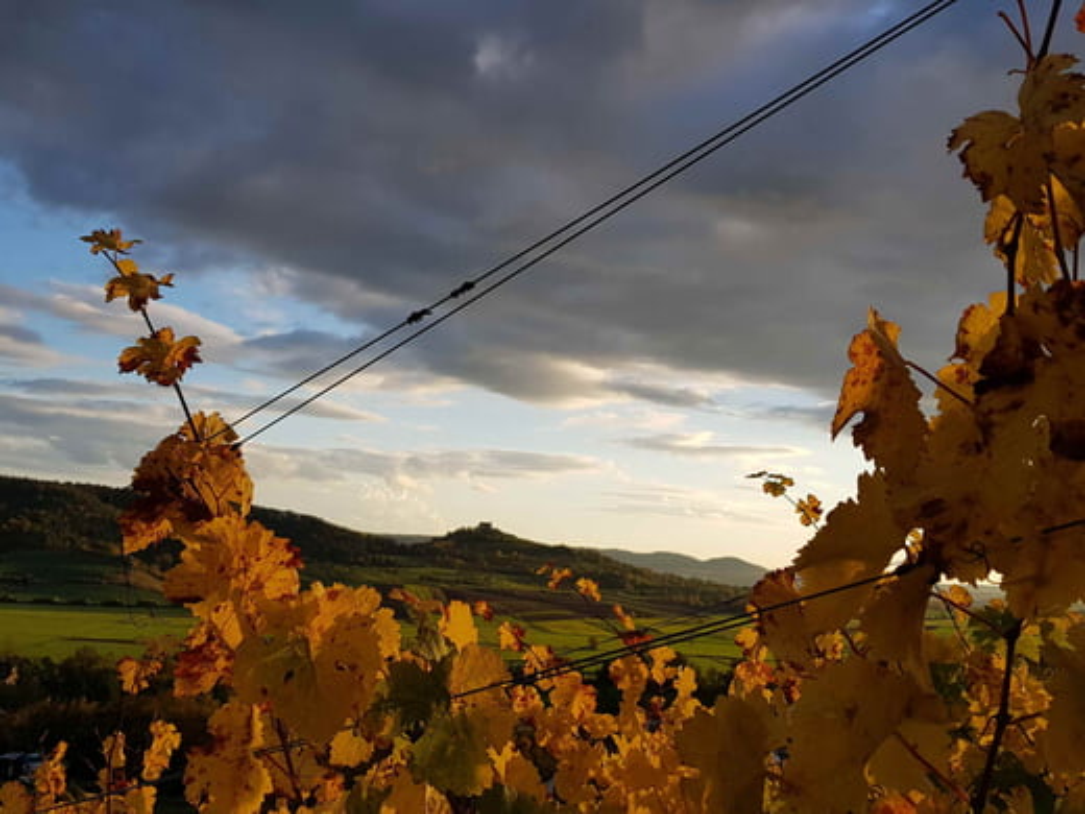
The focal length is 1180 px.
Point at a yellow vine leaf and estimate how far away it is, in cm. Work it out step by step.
Location: (881, 399)
Edge pixels: (871, 309), (896, 470)
Size in the image = √((896 − 871)² + (470 − 309)²) = 163 px
True size ≈ 11.0 cm
Distance from the camera = focal length × true size ÷ size in the image = 1180 × 11.0 ÷ 163 = 79.6 cm
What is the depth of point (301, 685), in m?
1.140
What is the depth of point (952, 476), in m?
0.680
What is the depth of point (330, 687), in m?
1.145
